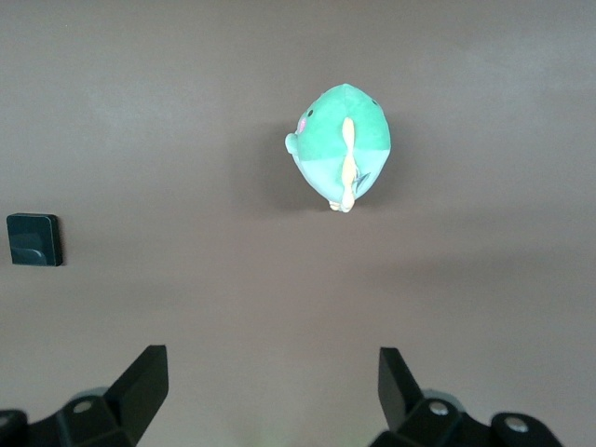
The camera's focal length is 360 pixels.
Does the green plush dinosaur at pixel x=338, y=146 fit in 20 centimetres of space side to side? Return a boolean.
true
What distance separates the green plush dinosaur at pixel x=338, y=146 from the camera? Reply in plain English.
The camera is separated from the green plush dinosaur at pixel x=338, y=146 by 36.5 centimetres.
